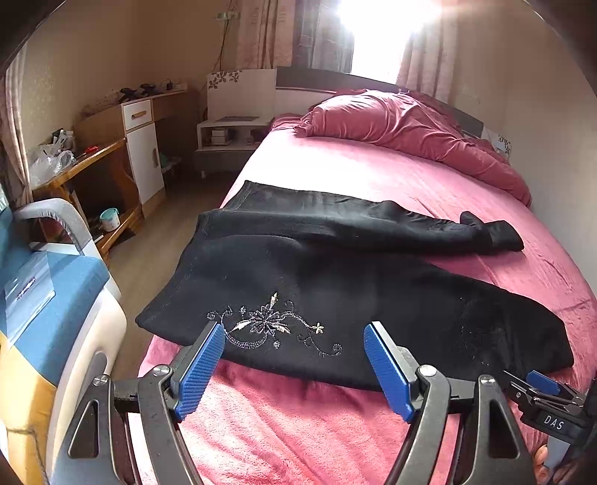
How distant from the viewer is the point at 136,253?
3.286 ft

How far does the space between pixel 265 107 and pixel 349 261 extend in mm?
1738

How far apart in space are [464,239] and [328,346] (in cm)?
34.6

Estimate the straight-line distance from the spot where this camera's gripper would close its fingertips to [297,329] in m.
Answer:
0.128

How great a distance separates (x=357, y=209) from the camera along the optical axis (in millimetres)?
466

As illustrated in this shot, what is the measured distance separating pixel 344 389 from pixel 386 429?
70 millimetres

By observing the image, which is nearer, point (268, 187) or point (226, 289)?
point (226, 289)

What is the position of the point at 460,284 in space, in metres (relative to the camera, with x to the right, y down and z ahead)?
(0.290, 0.041, 0.319)

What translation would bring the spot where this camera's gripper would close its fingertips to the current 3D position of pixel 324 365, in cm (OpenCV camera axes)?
(3.3, 7.6, 9.3)

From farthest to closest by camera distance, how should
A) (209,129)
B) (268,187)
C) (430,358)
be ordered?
(209,129), (268,187), (430,358)

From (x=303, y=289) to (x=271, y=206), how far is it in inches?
8.89

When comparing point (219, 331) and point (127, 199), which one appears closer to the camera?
point (219, 331)

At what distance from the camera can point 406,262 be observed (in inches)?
13.42

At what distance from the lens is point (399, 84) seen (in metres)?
1.288

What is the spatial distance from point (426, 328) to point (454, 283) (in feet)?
0.416

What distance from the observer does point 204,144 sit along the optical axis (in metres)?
1.533

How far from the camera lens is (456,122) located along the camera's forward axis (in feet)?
4.402

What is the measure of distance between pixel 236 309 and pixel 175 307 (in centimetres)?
8.1

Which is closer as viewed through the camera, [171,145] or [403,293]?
[403,293]

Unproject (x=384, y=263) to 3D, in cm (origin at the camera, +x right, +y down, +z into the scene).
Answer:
(14.2, 0.4, 33.5)

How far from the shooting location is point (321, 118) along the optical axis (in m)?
0.935

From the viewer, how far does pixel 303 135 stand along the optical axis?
38.80 inches

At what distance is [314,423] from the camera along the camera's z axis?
7.32 inches

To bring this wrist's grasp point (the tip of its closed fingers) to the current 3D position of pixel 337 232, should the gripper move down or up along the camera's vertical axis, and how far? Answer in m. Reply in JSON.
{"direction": "up", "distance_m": 0.078}

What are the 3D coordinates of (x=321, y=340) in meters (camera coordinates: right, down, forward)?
(0.031, 0.090, 0.244)

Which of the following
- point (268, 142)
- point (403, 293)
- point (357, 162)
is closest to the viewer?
point (403, 293)

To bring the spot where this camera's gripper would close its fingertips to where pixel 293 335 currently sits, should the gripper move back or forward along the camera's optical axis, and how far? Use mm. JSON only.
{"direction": "forward", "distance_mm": 115}
